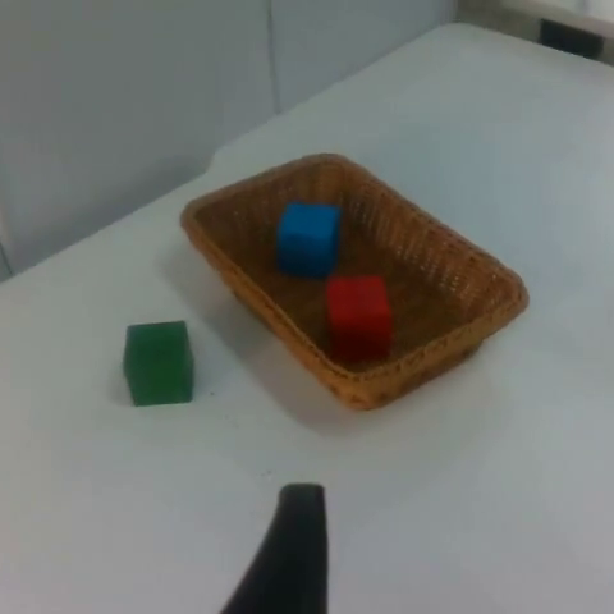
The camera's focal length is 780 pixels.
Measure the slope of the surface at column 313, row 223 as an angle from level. 2 degrees
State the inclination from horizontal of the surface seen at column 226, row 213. 76 degrees
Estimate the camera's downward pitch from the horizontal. 41 degrees
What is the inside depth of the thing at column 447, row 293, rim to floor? 0.06 m
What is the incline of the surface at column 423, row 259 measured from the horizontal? 73 degrees
